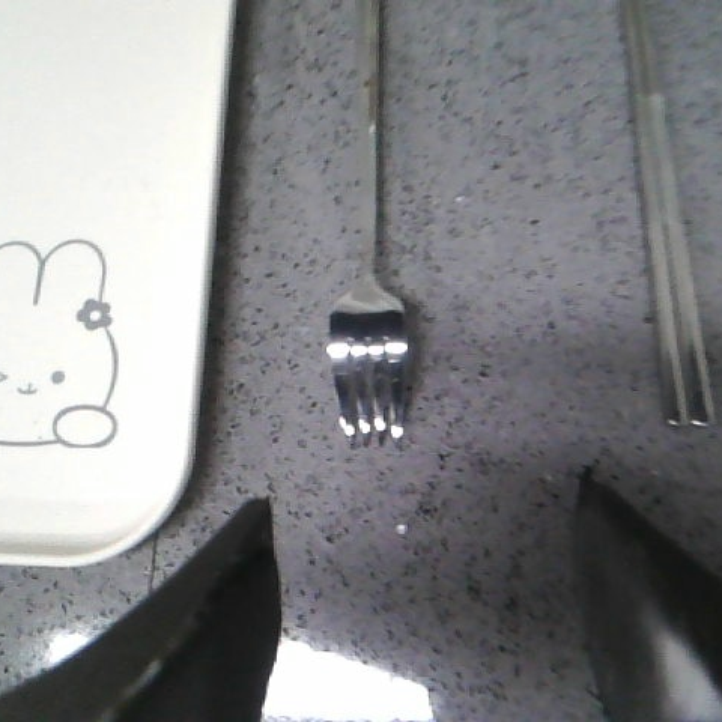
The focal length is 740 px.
[request] If someone slid the white plate at pixel column 80, row 106 over to the silver fork at pixel column 367, row 346, would it travel up or down in the frame?
[reply] down
[request] Seen from the wrist camera, is moving the white plate at pixel column 80, row 106 toward the silver fork at pixel column 367, row 346 a move to the right or to the left?
[reply] right
